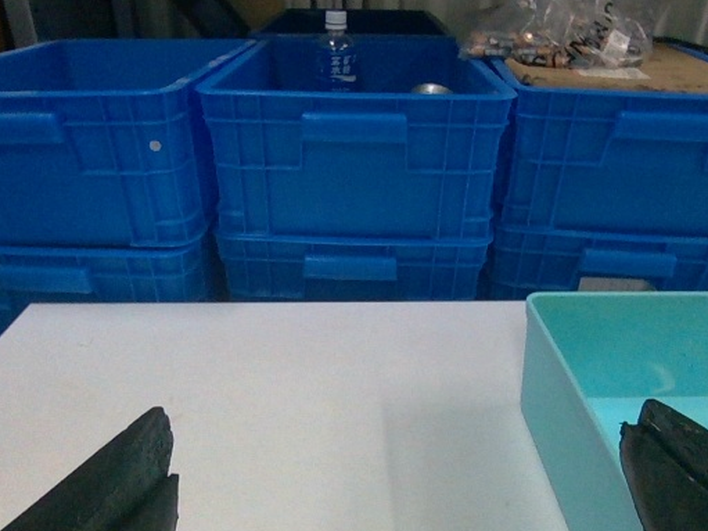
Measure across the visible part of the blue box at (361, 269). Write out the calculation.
Actual span ≈ 28.9 cm
Edges: (225, 266), (477, 273)
Span in pixels = √((477 − 225)² + (273 − 266)²) = 252 px
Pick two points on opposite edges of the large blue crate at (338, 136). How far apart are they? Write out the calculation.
Actual span ≈ 29.0 cm
Edges: (212, 135), (498, 139)
Span in pixels = √((498 − 212)² + (139 − 135)²) = 286 px
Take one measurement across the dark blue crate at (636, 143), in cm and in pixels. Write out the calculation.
Actual span ≈ 15.7 cm
Edges: (630, 232), (641, 91)
Span in pixels = √((641 − 630)² + (232 − 91)²) = 141 px
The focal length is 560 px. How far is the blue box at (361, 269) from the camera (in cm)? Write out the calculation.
Distance from the camera = focal length × actual span / span in pixels = 560 × 28.9 / 252 = 64.2 cm
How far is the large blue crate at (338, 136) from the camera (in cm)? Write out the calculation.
Distance from the camera = focal length × actual span / span in pixels = 560 × 29.0 / 286 = 56.8 cm
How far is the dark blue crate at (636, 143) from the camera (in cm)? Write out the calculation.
Distance from the camera = focal length × actual span / span in pixels = 560 × 15.7 / 141 = 62.4 cm
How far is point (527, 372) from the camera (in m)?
0.431
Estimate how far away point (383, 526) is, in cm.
36.5
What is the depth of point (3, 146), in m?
0.535
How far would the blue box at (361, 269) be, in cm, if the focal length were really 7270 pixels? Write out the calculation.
Distance from the camera = focal length × actual span / span in pixels = 7270 × 28.9 / 252 = 833.7 cm
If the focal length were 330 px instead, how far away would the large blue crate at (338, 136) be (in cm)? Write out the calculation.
Distance from the camera = focal length × actual span / span in pixels = 330 × 29.0 / 286 = 33.5 cm
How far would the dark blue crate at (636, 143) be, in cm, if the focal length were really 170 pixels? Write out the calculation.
Distance from the camera = focal length × actual span / span in pixels = 170 × 15.7 / 141 = 18.9 cm
